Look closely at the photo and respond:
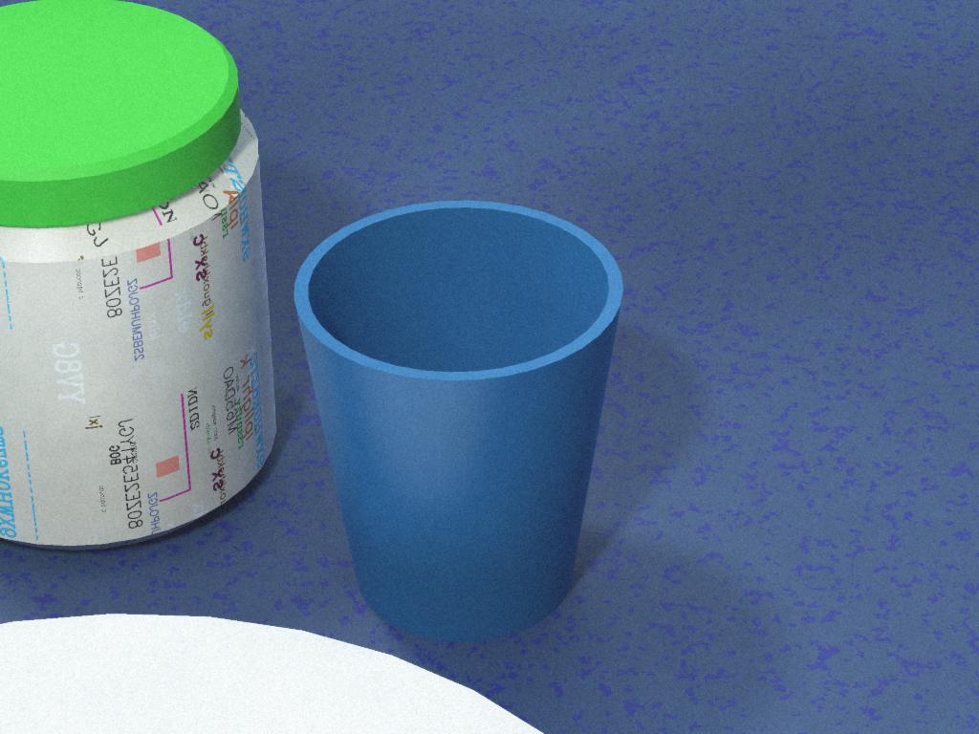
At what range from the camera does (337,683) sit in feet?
2.04

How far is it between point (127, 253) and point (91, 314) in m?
0.02

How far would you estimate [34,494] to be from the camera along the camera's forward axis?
67.2cm

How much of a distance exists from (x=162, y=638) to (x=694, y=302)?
19.6 centimetres

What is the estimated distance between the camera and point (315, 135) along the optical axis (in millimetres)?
842

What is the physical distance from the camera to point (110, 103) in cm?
65.1

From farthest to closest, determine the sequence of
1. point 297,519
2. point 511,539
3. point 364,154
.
1. point 364,154
2. point 297,519
3. point 511,539

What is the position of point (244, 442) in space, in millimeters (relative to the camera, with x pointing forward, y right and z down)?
(691, -56, 17)

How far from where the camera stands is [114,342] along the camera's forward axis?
2.134ft

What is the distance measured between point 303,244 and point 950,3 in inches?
9.02

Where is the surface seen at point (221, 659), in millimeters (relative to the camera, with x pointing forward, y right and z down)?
(630, -56, 61)

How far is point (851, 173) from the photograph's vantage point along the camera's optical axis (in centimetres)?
82.1

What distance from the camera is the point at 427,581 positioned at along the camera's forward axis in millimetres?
648

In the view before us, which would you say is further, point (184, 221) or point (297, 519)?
point (297, 519)

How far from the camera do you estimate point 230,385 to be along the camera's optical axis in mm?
678

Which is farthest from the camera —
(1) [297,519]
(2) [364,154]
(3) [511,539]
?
(2) [364,154]

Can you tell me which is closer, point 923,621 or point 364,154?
point 923,621

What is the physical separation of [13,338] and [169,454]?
4.7 centimetres

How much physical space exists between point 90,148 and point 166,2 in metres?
0.28

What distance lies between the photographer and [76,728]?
24.41 inches

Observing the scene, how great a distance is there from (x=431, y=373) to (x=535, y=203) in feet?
0.68

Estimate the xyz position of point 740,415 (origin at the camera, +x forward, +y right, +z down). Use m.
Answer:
(0.728, 0.061, 0.012)
